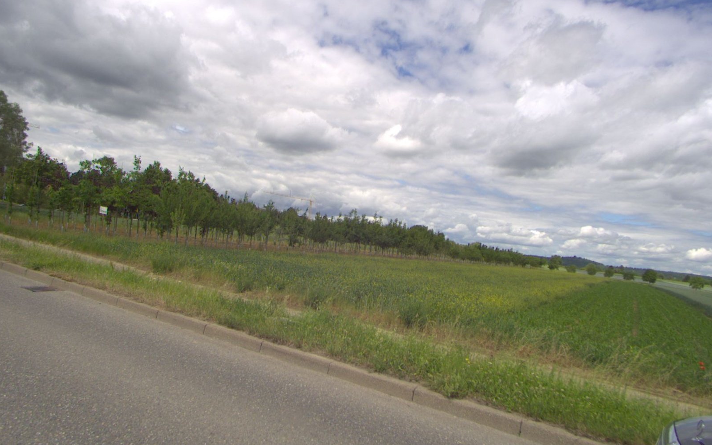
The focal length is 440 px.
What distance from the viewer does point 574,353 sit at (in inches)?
442

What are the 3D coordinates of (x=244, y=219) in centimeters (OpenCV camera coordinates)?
(-929, -24, 3598)

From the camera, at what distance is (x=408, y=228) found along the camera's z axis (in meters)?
80.0

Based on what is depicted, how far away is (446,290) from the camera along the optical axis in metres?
19.2

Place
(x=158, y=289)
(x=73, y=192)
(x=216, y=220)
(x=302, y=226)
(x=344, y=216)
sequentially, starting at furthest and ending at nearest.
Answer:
(x=344, y=216), (x=302, y=226), (x=216, y=220), (x=73, y=192), (x=158, y=289)

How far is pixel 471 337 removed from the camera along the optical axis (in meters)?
11.7

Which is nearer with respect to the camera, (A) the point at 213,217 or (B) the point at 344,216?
(A) the point at 213,217

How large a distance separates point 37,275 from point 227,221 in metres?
29.6

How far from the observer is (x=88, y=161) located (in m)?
29.2

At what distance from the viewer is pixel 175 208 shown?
1282 inches

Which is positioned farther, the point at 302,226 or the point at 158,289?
the point at 302,226

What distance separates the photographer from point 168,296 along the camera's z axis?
7003 mm

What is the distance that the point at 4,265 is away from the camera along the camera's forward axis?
8.62 m

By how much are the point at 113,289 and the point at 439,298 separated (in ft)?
37.3

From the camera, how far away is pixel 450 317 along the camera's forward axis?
12.5 meters

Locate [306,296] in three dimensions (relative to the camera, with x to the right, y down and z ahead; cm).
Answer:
(-160, 228, 1389)

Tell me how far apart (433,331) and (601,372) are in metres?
4.00

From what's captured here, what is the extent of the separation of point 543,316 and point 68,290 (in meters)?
17.2

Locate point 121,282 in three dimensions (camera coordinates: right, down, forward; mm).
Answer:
(-4450, 1083, 8044)

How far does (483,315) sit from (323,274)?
7.61m

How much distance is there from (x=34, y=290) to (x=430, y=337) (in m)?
9.10

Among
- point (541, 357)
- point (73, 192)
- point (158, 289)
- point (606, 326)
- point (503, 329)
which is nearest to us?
point (158, 289)

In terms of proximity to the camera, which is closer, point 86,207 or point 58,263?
point 58,263
